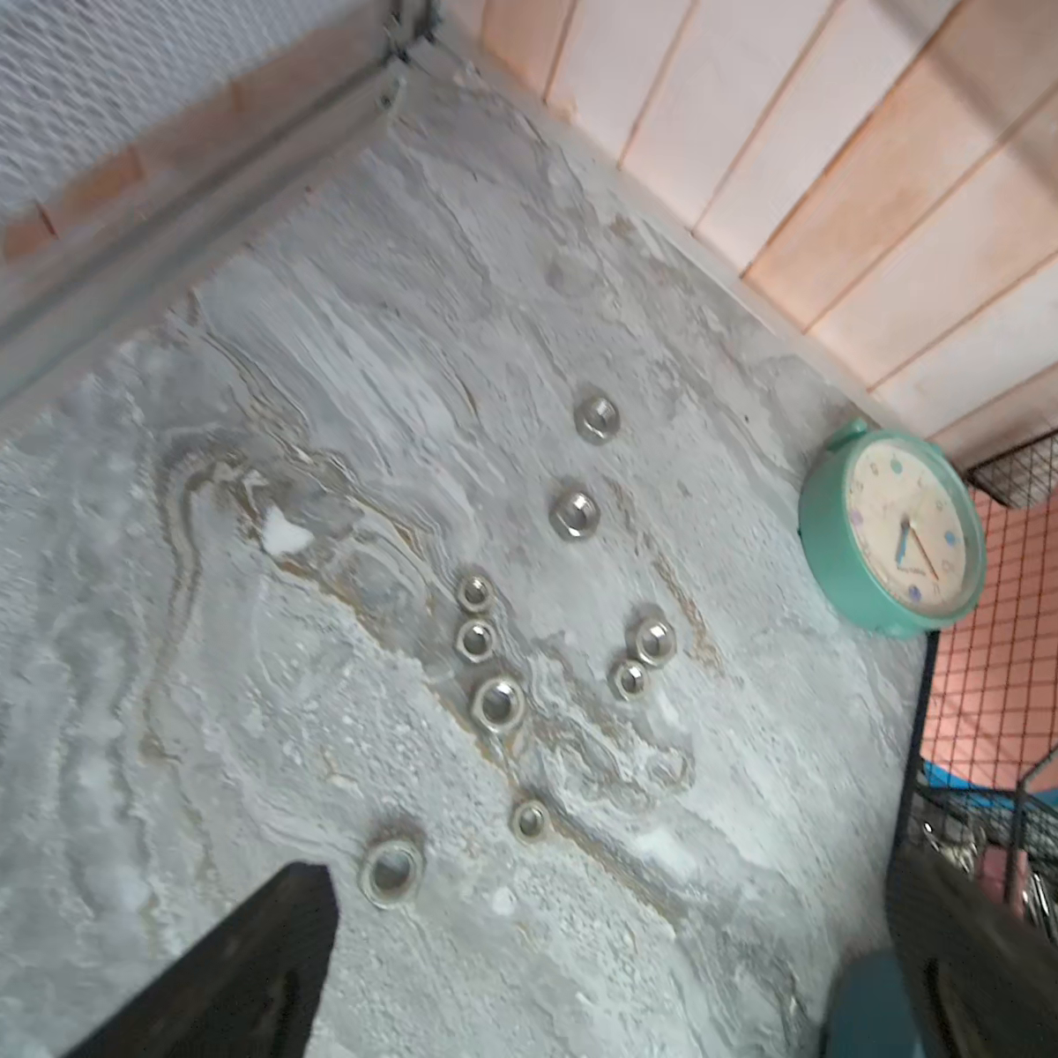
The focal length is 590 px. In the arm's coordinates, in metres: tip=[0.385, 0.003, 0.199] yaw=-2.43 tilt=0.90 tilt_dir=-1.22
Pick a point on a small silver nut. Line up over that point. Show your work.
Small silver nut: at (390, 875)
Where the gripper would land: (439, 813)
Gap right in the picture ≈ -0.018 m
Gap up in the picture ≈ -0.020 m
Picture right, in the arm's axes = (cos(yaw), sin(yaw)) = (cos(-2.43), sin(-2.43)) = (-0.757, -0.653)
Picture up, in the arm's axes = (-sin(yaw), cos(yaw)) = (0.653, -0.757)
Move = gap right × picture right + gap up × picture up = -0.018 × (-0.757, -0.653) + (-0.020) × (0.653, -0.757) = (0.001, 0.027) m
Target = tip + move = (0.385, 0.003) + (0.001, 0.027) = (0.386, 0.030) m
Length of the move = √(0.001² + 0.027²) = 0.027 m
Lined up before moving (within 0.02 m)? 0.027 ≥ 0.02, so no
